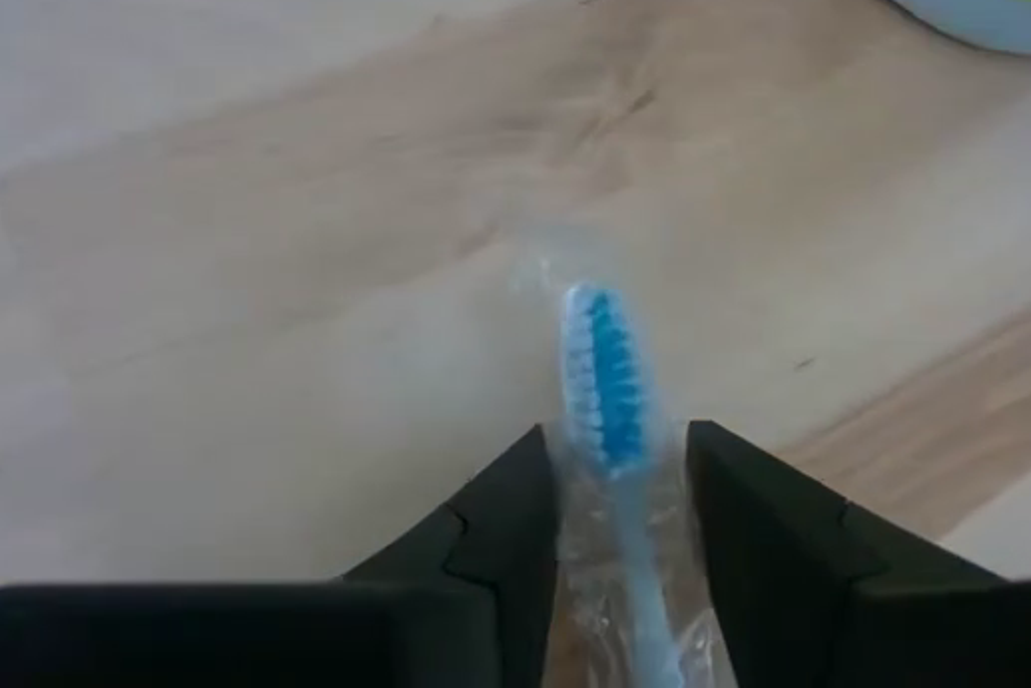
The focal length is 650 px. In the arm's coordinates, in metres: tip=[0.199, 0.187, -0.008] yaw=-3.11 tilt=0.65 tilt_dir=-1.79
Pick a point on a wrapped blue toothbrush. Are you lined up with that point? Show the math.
Wrapped blue toothbrush: pixel (607, 377)
Going straight down, the gripper lands at: (630, 447)
Offset right in the image ≈ -0.005 m
Offset up in the image ≈ 0.010 m
Image right, in the arm's axes = (cos(yaw), sin(yaw)) = (cos(-3.11), sin(-3.11)) = (-1.000, -0.032)
Image up, in the arm's axes = (-sin(yaw), cos(yaw)) = (0.032, -1.000)
Move = offset right × image right + offset up × image up = -0.005 × (-1.000, -0.032) + 0.010 × (0.032, -1.000) = (0.005, -0.010) m
Goal = tip + move = (0.199, 0.187) + (0.005, -0.010) = (0.204, 0.177) m
Length of the move = √(0.005² + (-0.010)²) = 0.011 m
Lined up (within 0.02 m)? 0.011 < 0.02, so yes
